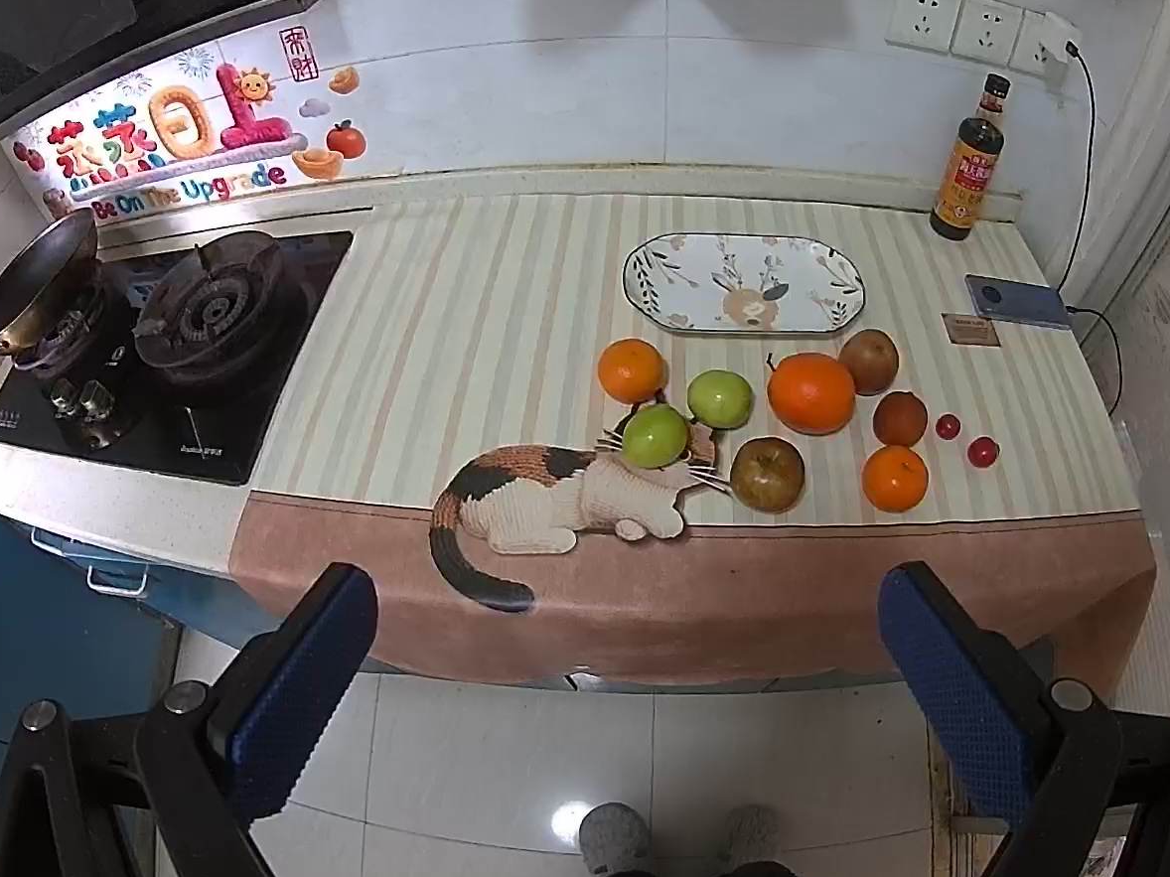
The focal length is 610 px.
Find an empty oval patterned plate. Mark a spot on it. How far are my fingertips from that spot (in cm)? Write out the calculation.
Where the fingertips would meet: at (624, 546), depth ≈ 13.1 cm
Empty oval patterned plate: at (742, 283), depth ≈ 68.2 cm
Ahead = object depth - fingertip depth = 68.2 - 13.1 = 55.1 cm
Right of the fingertips ≈ 13.3 cm
Down from the fingertips ≈ -15.4 cm
Total distance = √(ahead² + right² + down²) = √(55.1² + 13.3² + (-15.4)²) = 58.7 cm
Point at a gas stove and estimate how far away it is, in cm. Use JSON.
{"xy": [164, 348], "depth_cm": 62.0}
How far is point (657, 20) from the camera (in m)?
0.601
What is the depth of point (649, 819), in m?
0.957
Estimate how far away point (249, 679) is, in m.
0.072
